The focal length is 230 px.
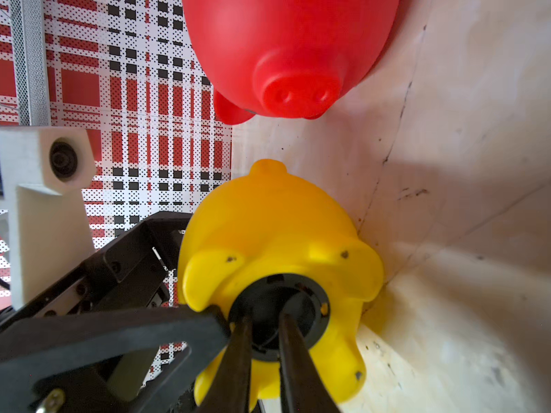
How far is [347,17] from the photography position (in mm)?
90

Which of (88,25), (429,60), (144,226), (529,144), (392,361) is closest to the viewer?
(529,144)

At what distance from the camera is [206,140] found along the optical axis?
61.7cm

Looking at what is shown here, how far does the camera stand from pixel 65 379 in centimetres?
8.3

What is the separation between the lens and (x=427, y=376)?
0.10m

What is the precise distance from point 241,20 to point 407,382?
0.538 ft

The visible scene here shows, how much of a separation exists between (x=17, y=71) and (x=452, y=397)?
74.4cm

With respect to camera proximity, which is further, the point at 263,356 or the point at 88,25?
the point at 88,25

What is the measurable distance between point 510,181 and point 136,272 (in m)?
0.20

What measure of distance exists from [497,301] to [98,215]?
68.8 cm

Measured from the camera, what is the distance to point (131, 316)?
84 millimetres

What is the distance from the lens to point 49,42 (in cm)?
46.4

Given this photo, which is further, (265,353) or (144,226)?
(144,226)

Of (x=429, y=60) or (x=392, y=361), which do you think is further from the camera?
(x=392, y=361)

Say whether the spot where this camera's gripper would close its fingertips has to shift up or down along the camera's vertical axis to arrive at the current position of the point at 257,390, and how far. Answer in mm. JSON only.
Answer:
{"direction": "down", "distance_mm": 26}

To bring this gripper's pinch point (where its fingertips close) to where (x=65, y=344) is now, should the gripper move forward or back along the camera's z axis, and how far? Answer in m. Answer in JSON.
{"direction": "back", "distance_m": 0.021}

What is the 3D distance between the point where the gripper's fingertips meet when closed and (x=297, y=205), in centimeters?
5.2

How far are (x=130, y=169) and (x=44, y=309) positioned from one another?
0.53m

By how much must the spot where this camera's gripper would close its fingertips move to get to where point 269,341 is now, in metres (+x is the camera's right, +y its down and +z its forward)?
(0.002, 0.006, 0.005)

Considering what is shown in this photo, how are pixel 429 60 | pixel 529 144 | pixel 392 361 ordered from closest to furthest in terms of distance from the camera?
pixel 529 144 → pixel 429 60 → pixel 392 361

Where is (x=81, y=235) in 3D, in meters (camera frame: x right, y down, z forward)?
(-0.124, 0.017, 0.140)

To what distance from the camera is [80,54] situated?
48.7 cm

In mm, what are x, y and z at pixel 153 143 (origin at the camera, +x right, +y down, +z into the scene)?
(-312, -150, 569)

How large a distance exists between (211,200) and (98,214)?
596mm

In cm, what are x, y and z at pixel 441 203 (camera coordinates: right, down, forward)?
(6.6, -0.1, 9.7)

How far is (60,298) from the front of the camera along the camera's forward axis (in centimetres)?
11.5

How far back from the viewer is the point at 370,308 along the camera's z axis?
0.13 metres
